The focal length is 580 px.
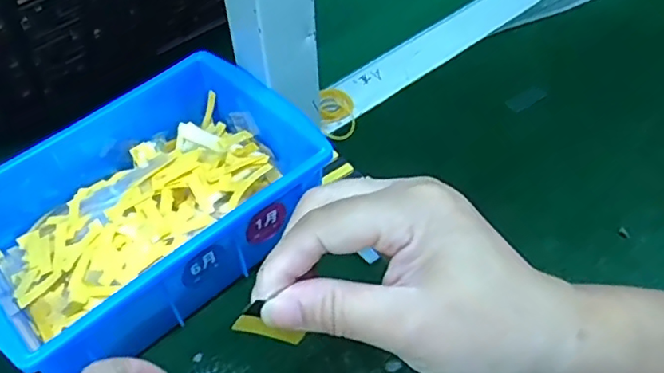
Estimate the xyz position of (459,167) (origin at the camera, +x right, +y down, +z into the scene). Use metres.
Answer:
(0.089, -0.013, 0.410)

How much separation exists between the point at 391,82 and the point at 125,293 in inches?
10.89

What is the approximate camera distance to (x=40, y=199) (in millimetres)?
364

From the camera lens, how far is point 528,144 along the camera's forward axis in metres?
0.429

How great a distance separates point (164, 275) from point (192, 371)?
0.195ft

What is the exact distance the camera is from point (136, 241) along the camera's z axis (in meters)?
0.331

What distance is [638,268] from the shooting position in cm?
34.5

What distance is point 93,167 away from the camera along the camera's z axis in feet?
1.242

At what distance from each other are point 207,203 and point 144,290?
76mm

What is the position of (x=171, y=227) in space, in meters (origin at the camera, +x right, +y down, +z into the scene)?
(-0.096, 0.025, 0.340)

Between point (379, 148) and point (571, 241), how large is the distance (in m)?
0.143

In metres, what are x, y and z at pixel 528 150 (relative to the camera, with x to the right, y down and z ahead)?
(0.140, -0.026, 0.421)

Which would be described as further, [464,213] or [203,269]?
[203,269]

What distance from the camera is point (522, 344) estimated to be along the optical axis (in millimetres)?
198

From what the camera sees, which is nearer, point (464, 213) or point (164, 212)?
point (464, 213)

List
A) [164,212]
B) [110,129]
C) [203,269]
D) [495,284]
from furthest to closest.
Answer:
[110,129] → [164,212] → [203,269] → [495,284]

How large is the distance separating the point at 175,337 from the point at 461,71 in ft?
1.003

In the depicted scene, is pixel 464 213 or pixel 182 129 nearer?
pixel 464 213

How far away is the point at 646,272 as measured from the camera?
1.127ft

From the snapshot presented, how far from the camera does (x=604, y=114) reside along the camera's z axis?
46.2 centimetres

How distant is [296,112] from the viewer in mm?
347

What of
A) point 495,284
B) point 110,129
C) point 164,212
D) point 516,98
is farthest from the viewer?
point 516,98

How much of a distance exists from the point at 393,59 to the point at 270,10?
18.1cm
